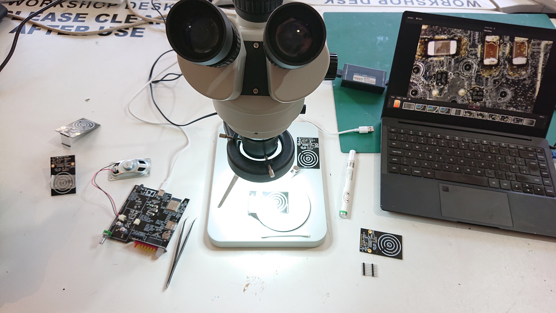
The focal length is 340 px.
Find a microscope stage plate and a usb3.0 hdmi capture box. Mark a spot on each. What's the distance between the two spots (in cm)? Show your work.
Microscope stage plate: at (270, 201), depth ≈ 47.8 cm
Usb3.0 hdmi capture box: at (363, 78), depth ≈ 63.1 cm
Offset in the image plane ≈ 26.5 cm
Depth offset = 63.1 - 47.8 = 15.3 cm
Distance = √(offset in the image plane² + depth offset²) = √(26.5² + 15.3²) = 30.6 cm
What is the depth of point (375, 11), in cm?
80.0
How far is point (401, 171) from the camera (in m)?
0.52
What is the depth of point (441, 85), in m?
0.55
